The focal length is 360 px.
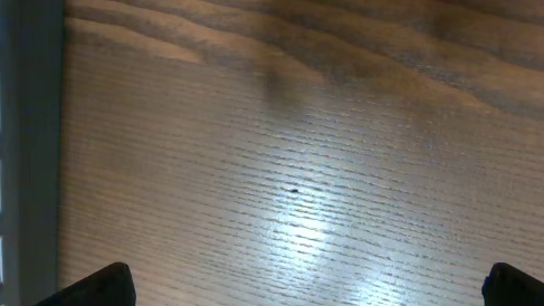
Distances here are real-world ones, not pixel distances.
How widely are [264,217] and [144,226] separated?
6.8 cm

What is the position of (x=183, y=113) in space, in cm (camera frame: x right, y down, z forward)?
(-4.3, -2.0, 18.5)

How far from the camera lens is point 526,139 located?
15.2 cm

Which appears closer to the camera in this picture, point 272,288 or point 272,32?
point 272,32

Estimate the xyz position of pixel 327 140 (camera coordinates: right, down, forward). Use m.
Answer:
(0.027, -0.006, 0.172)

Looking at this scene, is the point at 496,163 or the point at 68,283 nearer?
the point at 496,163

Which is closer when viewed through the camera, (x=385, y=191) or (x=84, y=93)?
(x=385, y=191)

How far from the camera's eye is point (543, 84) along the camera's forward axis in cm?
14.5

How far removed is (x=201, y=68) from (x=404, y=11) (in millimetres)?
97

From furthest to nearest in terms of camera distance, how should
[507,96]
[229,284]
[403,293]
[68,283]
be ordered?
[68,283]
[229,284]
[403,293]
[507,96]

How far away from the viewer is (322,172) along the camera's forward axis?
176 mm

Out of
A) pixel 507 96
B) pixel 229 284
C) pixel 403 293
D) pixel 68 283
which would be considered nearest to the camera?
pixel 507 96

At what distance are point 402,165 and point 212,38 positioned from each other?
108mm

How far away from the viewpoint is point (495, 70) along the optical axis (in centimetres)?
14.9

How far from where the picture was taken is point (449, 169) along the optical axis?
0.532 ft

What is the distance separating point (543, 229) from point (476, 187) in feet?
0.124

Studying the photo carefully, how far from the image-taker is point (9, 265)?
187 millimetres

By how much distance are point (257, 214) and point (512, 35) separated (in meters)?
0.143

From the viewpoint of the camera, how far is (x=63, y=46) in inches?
7.53

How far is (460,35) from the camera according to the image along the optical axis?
149 mm

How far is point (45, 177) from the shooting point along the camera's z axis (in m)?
0.198

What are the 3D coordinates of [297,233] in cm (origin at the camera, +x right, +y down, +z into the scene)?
(1.4, 4.2, 18.6)

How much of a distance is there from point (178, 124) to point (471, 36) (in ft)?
0.467
